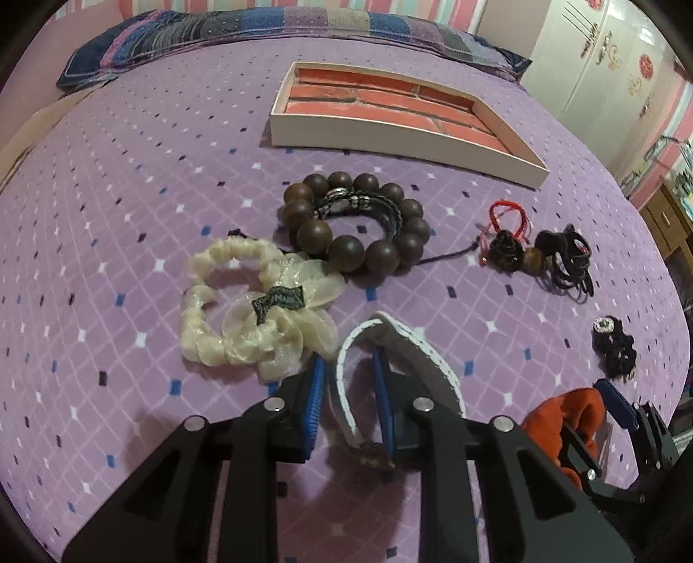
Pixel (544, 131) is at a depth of 18.0 in.
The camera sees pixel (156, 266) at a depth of 5.5 in.
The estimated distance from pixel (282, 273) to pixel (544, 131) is 29.1 in.
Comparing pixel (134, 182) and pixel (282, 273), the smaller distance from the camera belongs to pixel (282, 273).
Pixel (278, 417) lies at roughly 2.7 in from the camera.
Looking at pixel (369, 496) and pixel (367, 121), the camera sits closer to pixel (369, 496).
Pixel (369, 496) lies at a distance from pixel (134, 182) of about 11.7 in.
